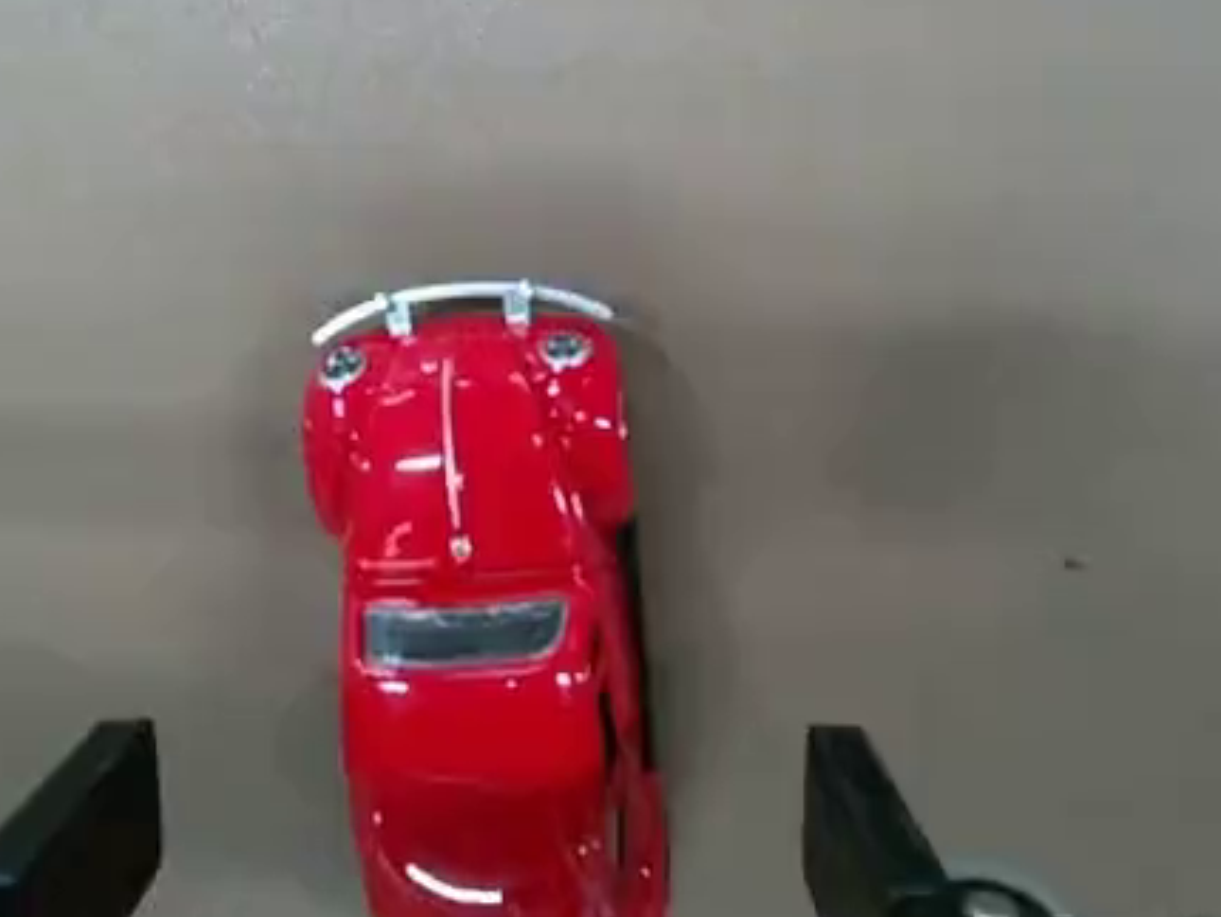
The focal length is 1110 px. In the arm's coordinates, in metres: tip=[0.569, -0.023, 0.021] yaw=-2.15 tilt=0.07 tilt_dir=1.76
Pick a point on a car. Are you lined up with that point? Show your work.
Car: at (464, 404)
Where the gripper would land: (488, 741)
Gap right in the picture ≈ -0.002 m
Gap up in the picture ≈ 0.049 m
Picture right, in the arm's axes = (cos(yaw), sin(yaw)) = (cos(-2.15), sin(-2.15)) = (-0.547, -0.837)
Picture up, in the arm's axes = (-sin(yaw), cos(yaw)) = (0.837, -0.547)
Move = gap right × picture right + gap up × picture up = -0.002 × (-0.547, -0.837) + 0.049 × (0.837, -0.547) = (0.042, -0.025) m
Goal = tip + move = (0.569, -0.023) + (0.042, -0.025) = (0.611, -0.048) m
Length of the move = √(0.042² + (-0.025)²) = 0.049 m
Lined up (within 0.02 m)? 0.049 ≥ 0.02, so no
